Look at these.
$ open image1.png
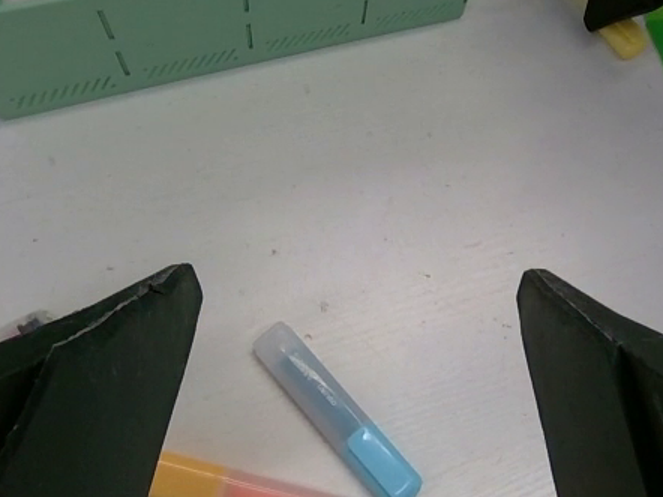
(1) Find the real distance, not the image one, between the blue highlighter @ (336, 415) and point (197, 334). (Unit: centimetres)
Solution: about 9.2 centimetres
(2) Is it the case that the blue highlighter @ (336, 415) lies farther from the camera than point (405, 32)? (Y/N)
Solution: N
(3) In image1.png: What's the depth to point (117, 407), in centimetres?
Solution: about 11.2 centimetres
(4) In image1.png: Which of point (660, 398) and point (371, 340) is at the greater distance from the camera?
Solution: point (371, 340)
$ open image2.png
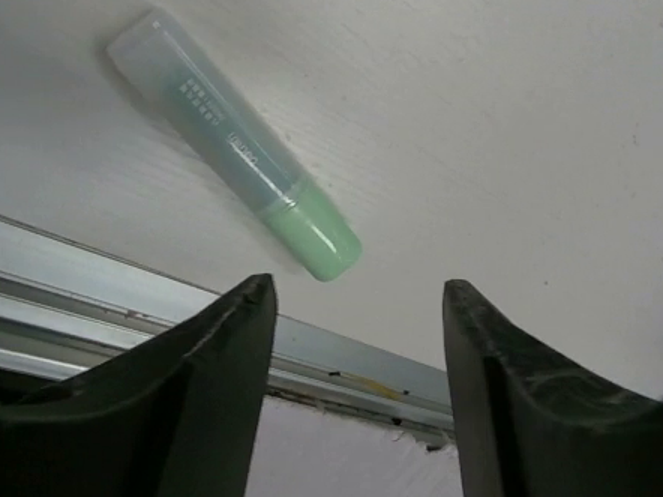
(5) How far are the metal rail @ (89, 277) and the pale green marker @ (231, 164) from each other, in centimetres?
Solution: about 7.3 centimetres
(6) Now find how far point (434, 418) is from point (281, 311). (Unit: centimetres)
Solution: about 13.3 centimetres
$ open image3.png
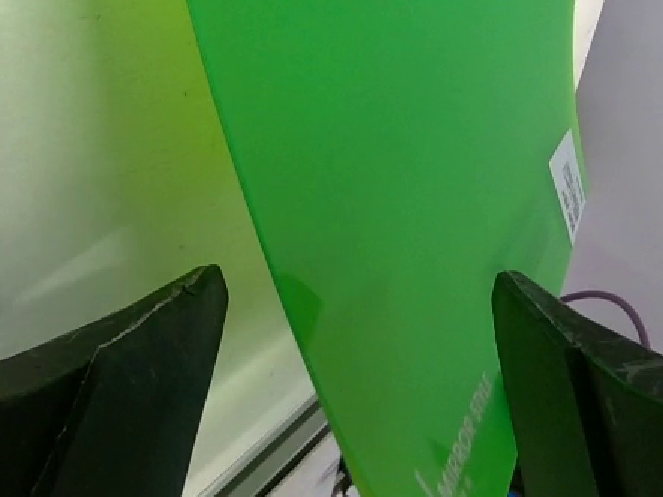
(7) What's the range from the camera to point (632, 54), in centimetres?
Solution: about 51.0 centimetres
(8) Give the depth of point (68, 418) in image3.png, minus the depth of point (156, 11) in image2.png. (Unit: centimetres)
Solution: -10.0 centimetres
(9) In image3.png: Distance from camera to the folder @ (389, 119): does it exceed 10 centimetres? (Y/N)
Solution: Y
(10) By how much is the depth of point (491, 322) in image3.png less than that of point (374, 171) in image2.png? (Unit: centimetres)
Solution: 3.3 centimetres
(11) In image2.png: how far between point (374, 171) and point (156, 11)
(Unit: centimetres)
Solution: about 10.1 centimetres
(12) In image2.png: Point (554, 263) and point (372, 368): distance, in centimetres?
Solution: about 11.0 centimetres
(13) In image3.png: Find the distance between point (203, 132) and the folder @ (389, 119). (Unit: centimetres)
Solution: about 5.4 centimetres
